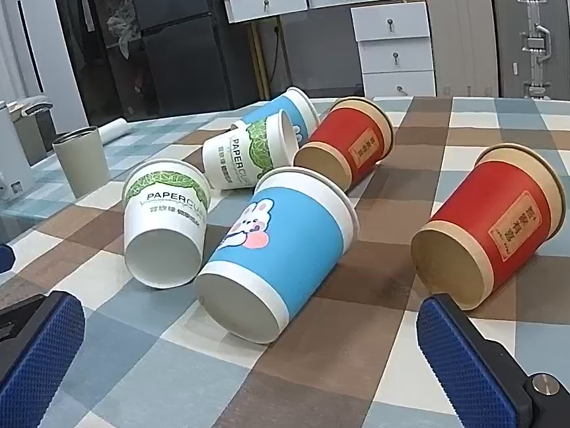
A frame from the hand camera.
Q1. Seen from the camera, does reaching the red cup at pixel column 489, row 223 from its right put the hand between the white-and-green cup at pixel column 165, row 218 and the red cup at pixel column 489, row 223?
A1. no

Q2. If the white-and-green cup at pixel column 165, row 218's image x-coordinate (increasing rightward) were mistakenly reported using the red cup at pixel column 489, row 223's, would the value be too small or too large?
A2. too large

